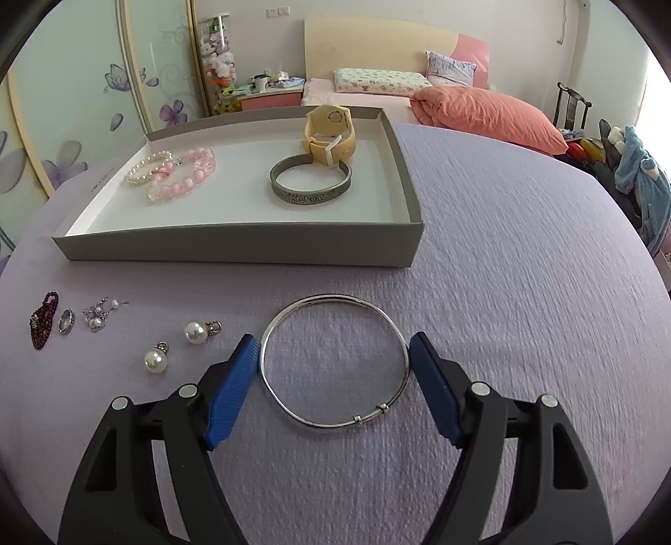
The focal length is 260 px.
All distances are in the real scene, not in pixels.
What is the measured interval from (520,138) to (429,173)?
3.272ft

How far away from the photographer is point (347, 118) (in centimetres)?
22.0

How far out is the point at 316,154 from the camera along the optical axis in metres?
0.212

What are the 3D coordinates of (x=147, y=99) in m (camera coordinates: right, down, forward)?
(-1.095, -1.010, 0.945)

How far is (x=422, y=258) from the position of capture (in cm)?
15.6

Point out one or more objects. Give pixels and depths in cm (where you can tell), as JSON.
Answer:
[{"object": "pearl bracelet", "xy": [144, 169]}, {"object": "pink bead bracelet", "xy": [184, 174]}, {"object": "orange pillow", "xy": [490, 111], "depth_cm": 74.9}, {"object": "ring", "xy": [66, 320]}, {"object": "grey tray", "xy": [235, 247], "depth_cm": 13.8}, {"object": "red necklace", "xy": [42, 320]}]

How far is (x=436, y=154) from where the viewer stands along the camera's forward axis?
246 millimetres

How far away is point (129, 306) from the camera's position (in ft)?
0.435

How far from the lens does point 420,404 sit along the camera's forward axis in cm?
10.3

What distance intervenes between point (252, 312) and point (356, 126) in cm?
23.5

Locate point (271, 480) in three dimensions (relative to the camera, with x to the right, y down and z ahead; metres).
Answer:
(-0.027, 0.089, 0.082)

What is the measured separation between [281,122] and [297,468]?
0.315 meters

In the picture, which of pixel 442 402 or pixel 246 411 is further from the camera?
pixel 246 411

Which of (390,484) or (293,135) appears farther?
(293,135)

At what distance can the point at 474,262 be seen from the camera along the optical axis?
0.504 feet

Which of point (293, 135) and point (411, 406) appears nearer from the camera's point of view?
point (411, 406)

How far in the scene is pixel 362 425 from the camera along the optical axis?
0.099m

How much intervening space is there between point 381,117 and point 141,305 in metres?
0.287
